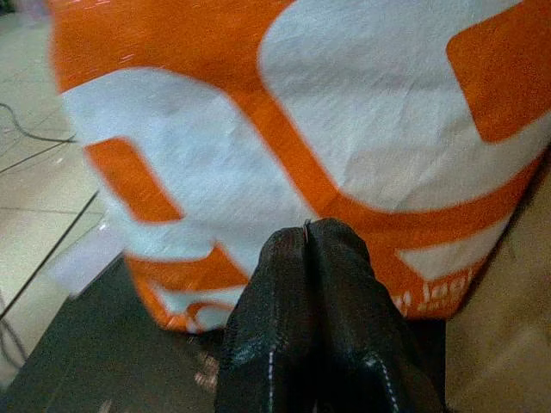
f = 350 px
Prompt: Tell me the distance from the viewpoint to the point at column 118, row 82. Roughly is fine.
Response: 162 mm

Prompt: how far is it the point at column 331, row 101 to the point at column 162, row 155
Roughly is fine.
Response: 90 mm

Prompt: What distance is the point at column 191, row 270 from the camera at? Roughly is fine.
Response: 231 mm

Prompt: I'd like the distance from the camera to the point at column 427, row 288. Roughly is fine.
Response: 231 mm

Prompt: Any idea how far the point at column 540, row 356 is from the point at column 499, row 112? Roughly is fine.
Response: 121 mm

